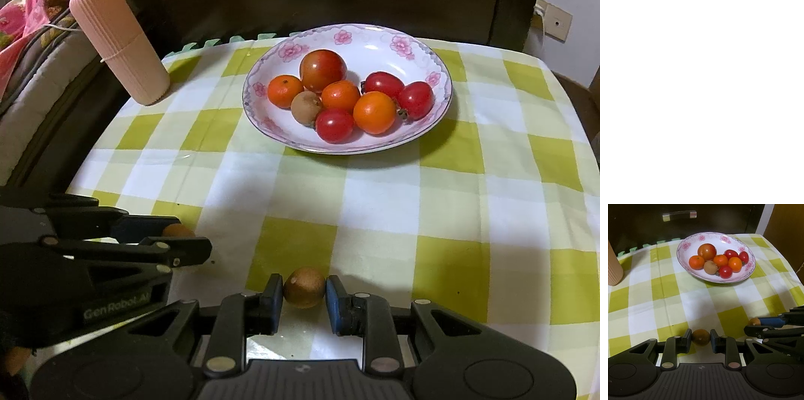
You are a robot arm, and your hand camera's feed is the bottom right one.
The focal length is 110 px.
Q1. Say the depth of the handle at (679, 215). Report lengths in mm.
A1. 223 millimetres

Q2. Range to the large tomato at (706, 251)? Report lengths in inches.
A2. 8.8 inches

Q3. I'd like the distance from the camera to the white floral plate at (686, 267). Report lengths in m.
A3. 0.212 metres

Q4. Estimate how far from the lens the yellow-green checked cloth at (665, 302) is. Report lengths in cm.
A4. 20.4 centimetres

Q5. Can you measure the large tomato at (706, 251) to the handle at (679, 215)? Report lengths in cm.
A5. 13.7 centimetres

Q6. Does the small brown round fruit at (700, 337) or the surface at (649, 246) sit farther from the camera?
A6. the surface at (649, 246)

